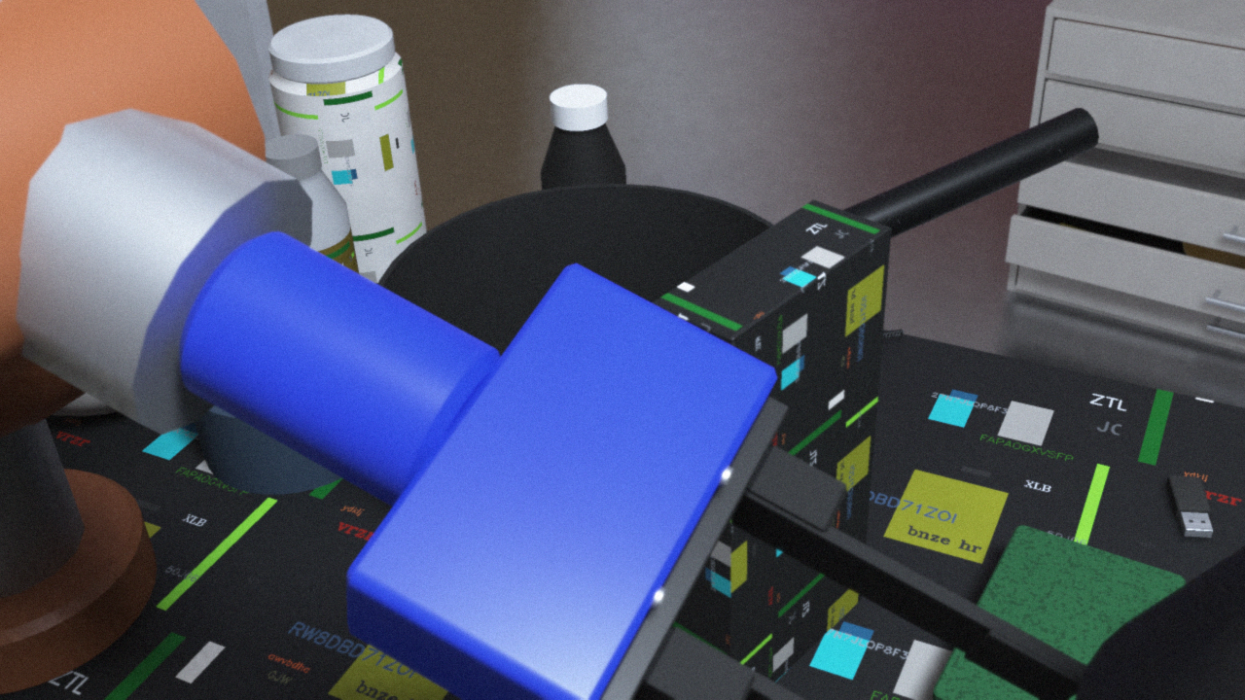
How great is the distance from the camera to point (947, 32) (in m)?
3.437

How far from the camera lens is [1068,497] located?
0.649m

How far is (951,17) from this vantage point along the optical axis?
3523 millimetres

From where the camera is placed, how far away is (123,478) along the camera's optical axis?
0.692m

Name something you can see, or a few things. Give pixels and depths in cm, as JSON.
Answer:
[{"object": "jar", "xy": [354, 126], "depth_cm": 76.9}]

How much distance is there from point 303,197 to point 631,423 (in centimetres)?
10.0

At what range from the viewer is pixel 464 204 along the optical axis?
279.0cm

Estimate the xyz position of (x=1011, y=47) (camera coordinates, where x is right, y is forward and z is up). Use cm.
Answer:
(96.4, 334.3, 75.2)

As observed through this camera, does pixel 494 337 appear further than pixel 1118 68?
No

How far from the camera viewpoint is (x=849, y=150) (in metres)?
2.919

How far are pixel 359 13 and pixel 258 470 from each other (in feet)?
10.726

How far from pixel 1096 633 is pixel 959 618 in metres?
0.271

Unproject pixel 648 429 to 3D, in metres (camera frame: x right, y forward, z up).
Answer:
(0.006, 0.302, -0.018)

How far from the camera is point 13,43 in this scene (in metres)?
0.300

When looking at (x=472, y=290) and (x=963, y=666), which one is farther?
(x=472, y=290)

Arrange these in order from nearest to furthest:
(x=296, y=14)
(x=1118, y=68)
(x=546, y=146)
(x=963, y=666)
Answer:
(x=963, y=666) < (x=1118, y=68) < (x=546, y=146) < (x=296, y=14)

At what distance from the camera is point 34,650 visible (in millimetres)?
565

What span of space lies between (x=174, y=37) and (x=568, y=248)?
15.34 inches
